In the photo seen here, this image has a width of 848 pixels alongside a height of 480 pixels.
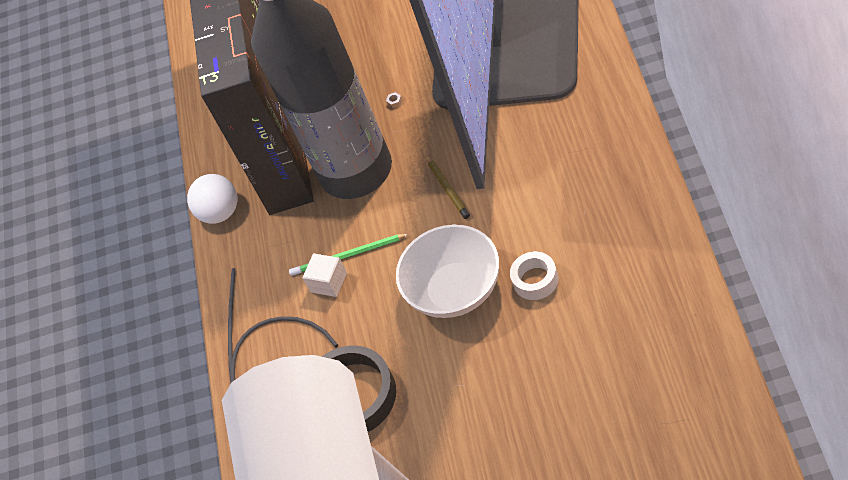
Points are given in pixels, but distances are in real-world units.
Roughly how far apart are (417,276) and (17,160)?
5.369ft

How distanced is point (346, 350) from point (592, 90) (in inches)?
16.53

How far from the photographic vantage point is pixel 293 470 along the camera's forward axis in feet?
2.83

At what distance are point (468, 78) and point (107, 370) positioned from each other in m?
1.35

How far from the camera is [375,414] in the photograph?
1423 mm

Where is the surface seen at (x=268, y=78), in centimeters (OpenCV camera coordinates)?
(-16.1, -16.7, 147.0)

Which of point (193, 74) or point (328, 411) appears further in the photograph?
point (193, 74)

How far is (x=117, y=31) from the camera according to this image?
306.0 cm

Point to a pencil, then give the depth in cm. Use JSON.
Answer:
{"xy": [354, 251], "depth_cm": 156.1}

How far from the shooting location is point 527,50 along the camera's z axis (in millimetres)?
1661

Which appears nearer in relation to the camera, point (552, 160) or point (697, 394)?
point (697, 394)

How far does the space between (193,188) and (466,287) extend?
0.34 meters

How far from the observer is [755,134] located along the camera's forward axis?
186.9 centimetres

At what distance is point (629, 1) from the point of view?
275.2cm

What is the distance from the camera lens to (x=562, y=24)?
1671mm

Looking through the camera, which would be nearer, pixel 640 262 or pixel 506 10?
pixel 640 262

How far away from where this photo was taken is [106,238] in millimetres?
2734

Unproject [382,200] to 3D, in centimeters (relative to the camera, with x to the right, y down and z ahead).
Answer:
(-4.7, -4.4, 160.1)
